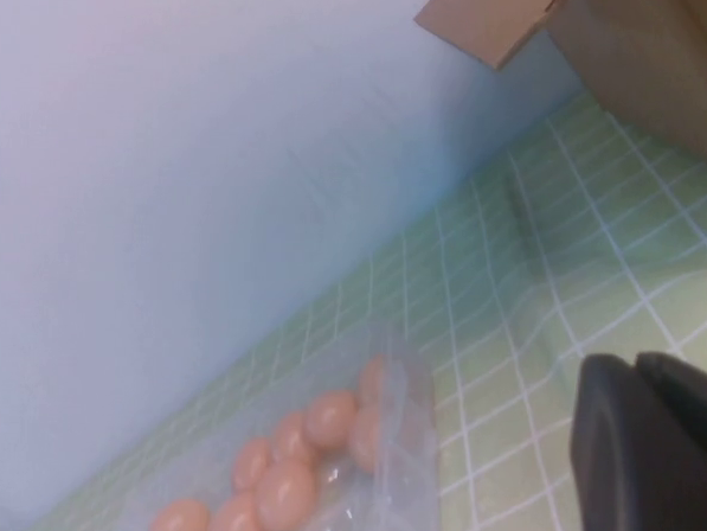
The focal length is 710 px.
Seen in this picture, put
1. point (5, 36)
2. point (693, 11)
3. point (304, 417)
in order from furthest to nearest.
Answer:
point (5, 36)
point (304, 417)
point (693, 11)

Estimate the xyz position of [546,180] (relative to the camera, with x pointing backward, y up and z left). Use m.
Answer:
(-0.634, 0.075, -0.170)

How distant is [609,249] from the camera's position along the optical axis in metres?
0.496

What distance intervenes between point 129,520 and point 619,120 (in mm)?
539

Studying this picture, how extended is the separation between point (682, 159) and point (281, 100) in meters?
0.362

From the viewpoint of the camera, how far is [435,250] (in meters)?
0.698

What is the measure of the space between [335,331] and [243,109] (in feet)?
0.784

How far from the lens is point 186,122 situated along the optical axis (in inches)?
27.38

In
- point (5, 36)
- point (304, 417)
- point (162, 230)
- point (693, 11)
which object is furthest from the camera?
point (162, 230)

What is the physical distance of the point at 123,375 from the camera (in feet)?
2.781

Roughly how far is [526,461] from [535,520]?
40mm

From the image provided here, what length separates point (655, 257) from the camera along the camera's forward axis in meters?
0.455

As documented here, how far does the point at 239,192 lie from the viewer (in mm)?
738

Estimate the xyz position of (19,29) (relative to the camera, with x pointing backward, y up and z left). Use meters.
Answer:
(-0.644, 0.211, 0.297)

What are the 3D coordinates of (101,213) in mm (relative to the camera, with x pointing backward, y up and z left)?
(-739, 53, 259)

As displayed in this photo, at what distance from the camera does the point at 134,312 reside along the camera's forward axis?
2.637ft

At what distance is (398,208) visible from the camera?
76.3cm

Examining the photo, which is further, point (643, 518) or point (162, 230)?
point (162, 230)

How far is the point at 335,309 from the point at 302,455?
0.250m

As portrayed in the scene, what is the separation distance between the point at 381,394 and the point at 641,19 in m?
0.260

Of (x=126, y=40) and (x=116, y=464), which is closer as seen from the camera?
(x=126, y=40)

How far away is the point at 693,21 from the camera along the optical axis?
1.111 ft

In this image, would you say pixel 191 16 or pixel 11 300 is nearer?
pixel 191 16
